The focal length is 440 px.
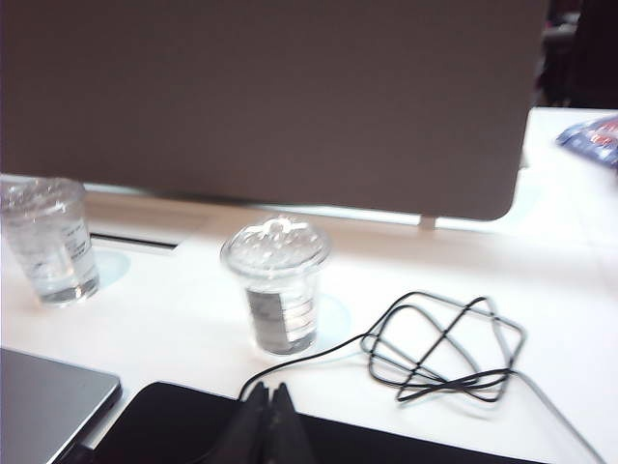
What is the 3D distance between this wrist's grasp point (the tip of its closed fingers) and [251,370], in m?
0.31

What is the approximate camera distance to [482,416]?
342mm

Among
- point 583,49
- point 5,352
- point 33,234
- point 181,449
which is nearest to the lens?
point 181,449

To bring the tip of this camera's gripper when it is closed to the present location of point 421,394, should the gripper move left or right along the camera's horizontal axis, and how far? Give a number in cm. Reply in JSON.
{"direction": "right", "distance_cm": 9.6}

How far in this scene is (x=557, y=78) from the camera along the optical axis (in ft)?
10.25

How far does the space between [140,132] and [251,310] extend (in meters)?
0.42

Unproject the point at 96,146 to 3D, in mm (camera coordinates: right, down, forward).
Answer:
(-353, -136, 714)

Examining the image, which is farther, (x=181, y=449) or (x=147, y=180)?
(x=147, y=180)

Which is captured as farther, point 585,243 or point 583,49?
point 583,49

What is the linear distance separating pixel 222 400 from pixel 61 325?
0.22m

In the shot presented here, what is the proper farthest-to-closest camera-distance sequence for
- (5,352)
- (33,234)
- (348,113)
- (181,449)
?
(348,113) → (33,234) → (5,352) → (181,449)

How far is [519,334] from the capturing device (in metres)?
0.42

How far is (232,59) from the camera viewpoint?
0.57 metres

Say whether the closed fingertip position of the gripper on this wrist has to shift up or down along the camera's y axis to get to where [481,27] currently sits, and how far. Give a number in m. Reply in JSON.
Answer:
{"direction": "up", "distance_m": 0.251}

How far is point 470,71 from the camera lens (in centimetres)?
48.9

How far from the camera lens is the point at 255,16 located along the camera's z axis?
531 millimetres

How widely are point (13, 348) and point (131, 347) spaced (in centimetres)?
11.9

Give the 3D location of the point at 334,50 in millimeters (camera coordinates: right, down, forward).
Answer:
(24, -213, 522)

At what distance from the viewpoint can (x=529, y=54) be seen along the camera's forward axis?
1.523 ft

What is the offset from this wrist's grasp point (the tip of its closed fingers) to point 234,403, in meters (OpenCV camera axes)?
(-0.056, 0.103, 0.263)

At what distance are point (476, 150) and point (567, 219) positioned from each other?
19.7 cm

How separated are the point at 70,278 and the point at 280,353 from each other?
25.2 cm

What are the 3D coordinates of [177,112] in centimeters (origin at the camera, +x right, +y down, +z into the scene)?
(-19.7, -16.9, 63.2)

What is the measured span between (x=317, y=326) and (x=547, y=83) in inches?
134.10

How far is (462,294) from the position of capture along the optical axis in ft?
1.57

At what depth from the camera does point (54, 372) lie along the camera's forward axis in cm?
37.5

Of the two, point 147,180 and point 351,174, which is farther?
point 147,180
